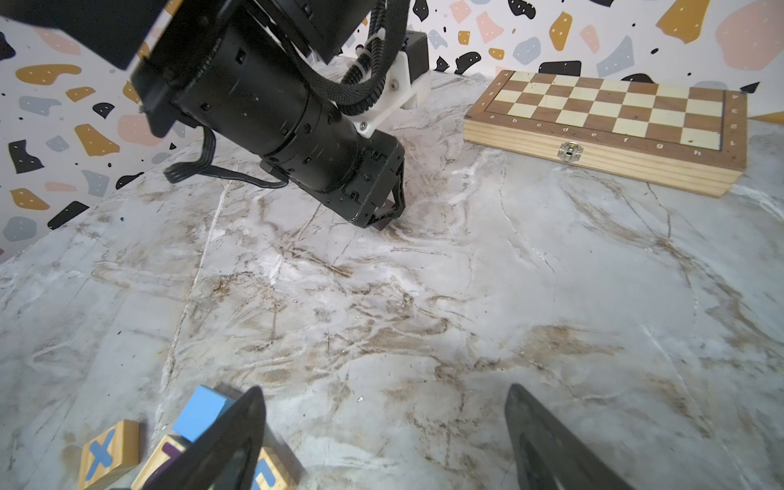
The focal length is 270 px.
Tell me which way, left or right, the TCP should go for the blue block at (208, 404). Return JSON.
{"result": "left"}
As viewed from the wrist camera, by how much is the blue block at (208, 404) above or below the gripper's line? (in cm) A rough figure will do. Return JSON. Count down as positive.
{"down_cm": 10}
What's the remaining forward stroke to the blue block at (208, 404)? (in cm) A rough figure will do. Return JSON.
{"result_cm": 7}
